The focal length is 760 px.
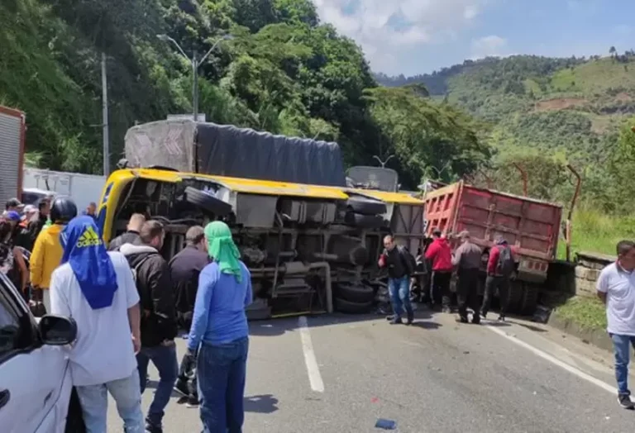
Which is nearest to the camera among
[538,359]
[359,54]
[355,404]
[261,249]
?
[355,404]

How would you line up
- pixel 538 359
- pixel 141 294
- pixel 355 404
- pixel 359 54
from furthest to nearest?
pixel 359 54 → pixel 538 359 → pixel 355 404 → pixel 141 294

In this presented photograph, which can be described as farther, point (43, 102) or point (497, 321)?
point (43, 102)

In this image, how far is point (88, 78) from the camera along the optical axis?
3509cm

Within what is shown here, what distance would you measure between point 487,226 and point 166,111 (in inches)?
1130

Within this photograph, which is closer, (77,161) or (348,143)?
(77,161)

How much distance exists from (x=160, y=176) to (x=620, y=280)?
6.69 meters

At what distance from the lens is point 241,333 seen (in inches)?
202

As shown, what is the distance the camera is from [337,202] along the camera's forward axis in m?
13.5

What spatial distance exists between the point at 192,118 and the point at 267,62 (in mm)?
40495

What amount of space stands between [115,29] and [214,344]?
35918mm

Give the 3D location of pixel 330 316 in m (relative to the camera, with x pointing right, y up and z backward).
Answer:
(0.23, -1.76, -13.33)

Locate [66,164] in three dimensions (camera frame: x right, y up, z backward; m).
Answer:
(-10.20, 2.10, -30.69)

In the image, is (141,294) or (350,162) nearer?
(141,294)

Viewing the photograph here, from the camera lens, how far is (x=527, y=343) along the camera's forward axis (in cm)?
1160

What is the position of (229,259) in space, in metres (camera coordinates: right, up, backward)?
(-0.60, -0.29, -5.13)

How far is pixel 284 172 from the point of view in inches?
585

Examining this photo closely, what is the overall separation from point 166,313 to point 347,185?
12917mm

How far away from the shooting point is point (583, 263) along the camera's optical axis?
14.5 metres

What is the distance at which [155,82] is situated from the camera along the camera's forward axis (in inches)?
1604

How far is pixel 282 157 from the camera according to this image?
14.9 metres

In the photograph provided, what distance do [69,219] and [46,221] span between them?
3611mm

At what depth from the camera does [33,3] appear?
34.2 meters
